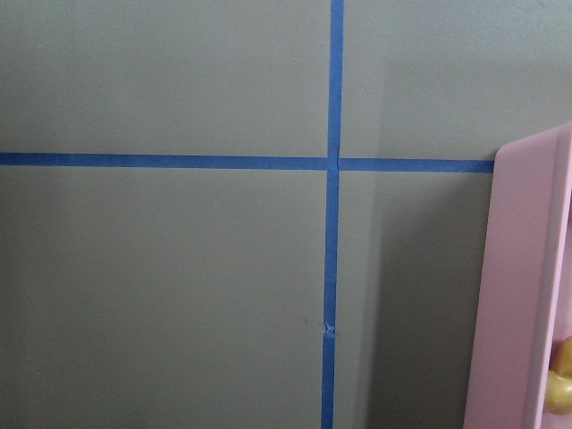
From the lens, the surface at x=156, y=299 is about 0.333 m away.
Relative to the camera, the surface at x=189, y=271 sits at a depth of 0.331 m.
Seen from the camera, the surface at x=415, y=236 lies at a depth of 0.331 m.
The surface at x=267, y=137 appears at a camera distance of 0.322 m.
